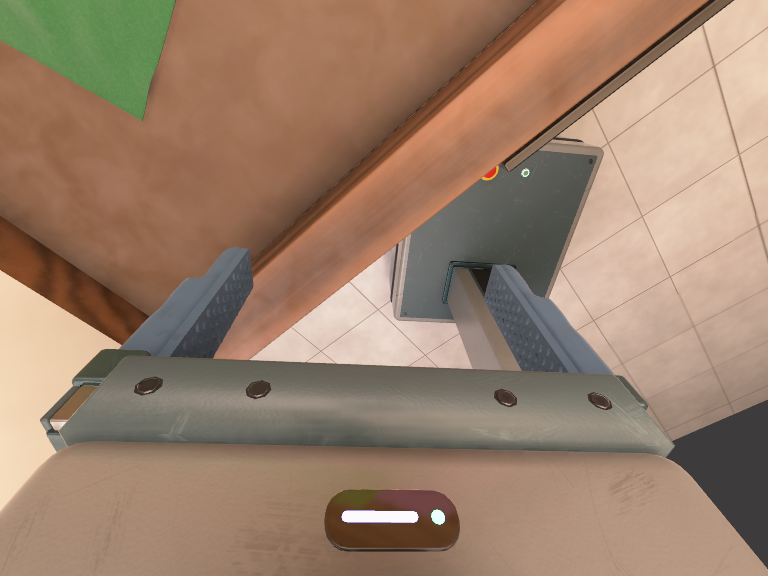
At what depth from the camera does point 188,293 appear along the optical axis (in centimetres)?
11.8

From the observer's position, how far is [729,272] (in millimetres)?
1274

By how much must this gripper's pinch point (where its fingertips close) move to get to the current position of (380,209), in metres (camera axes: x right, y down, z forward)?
(0.002, -0.057, 0.117)

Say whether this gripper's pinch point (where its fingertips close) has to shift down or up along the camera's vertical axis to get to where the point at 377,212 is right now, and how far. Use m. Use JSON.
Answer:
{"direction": "up", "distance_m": 0.055}

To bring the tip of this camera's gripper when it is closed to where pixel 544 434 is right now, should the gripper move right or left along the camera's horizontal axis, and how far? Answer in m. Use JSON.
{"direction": "right", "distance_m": 0.035}

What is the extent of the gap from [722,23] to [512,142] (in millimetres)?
1158

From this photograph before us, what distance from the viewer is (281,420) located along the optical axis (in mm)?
63

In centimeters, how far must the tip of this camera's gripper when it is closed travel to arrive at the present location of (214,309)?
7.1

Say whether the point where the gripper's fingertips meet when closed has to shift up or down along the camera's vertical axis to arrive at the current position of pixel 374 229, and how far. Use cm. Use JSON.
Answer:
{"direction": "up", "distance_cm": 4.3}

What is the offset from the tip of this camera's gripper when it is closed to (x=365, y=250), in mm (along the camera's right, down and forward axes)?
(-11, -26, 134)

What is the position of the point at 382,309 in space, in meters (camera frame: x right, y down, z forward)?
(-0.006, 0.081, 1.300)

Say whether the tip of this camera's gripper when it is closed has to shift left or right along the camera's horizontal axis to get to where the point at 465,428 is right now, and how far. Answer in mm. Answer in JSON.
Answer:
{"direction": "right", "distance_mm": 20}

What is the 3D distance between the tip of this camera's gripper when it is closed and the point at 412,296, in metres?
0.810

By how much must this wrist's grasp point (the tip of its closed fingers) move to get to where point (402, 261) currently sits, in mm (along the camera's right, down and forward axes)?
(54, -64, 751)

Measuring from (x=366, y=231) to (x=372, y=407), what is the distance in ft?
0.765

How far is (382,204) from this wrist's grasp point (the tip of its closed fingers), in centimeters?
13.0

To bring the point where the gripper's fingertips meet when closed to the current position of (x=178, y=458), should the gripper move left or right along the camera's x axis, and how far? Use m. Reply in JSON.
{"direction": "left", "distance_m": 0.027}

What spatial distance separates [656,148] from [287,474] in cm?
137.2

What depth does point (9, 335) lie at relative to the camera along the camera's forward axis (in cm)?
30.7

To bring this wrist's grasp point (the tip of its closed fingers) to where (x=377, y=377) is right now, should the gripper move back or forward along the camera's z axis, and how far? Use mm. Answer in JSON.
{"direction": "back", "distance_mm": 89}
